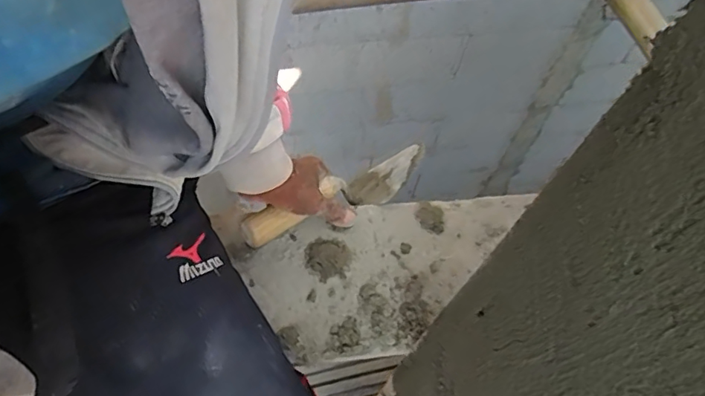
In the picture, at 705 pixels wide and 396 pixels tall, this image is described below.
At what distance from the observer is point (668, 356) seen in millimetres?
193

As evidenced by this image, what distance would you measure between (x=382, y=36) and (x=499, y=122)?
28.30 inches

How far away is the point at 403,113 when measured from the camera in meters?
1.92

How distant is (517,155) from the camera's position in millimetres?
2368

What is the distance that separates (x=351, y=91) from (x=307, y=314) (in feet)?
4.10

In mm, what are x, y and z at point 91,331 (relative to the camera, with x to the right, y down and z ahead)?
(-169, 87, 333)

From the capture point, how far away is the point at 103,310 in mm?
348

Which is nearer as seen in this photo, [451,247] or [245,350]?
[245,350]

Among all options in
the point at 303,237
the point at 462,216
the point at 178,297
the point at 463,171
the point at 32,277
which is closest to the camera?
the point at 32,277

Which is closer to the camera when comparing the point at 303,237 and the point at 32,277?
the point at 32,277

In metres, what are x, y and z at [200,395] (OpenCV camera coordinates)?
(-0.115, 0.150, 0.392)

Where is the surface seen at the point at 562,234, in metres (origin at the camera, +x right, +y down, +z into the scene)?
(0.098, 0.017, 0.246)

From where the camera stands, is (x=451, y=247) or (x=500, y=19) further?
(x=500, y=19)

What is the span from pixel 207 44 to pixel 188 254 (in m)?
0.26

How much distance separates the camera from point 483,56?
1.73 m

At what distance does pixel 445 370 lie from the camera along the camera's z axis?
17.80 inches

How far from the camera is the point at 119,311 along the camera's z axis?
362 mm

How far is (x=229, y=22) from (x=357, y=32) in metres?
1.33

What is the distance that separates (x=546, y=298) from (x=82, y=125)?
332mm

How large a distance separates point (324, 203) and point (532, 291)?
1.058 ft

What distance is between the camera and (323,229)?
0.61 metres

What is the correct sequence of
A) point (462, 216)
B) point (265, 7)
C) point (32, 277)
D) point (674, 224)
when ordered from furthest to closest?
1. point (462, 216)
2. point (32, 277)
3. point (265, 7)
4. point (674, 224)

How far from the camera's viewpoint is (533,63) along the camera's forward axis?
1766 millimetres
